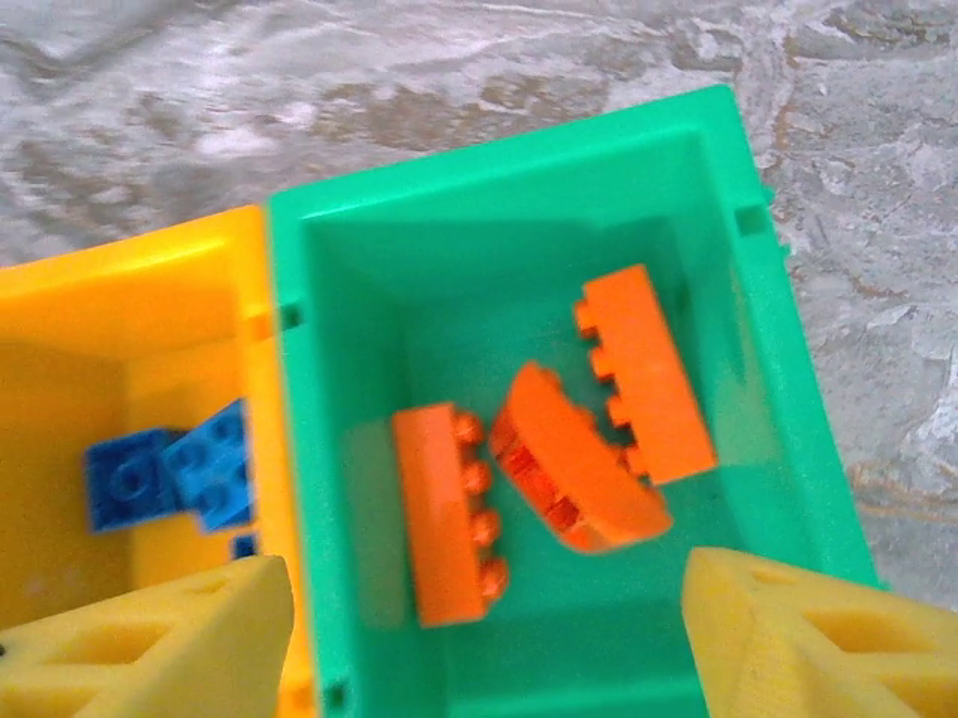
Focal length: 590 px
[request] With x increasing to the right across the image, is the x-coordinate of the orange brick located at (460, 579) greater than that of the blue square lego located at (130, 489)?
(a) no (b) yes
[reply] b
[request] Tap the orange brick located at (460, 579) on its right side, camera view. Does the orange brick located at (460, 579) end up farther or closer, relative to the blue square lego located at (130, 489)?
(a) closer (b) farther
[reply] a
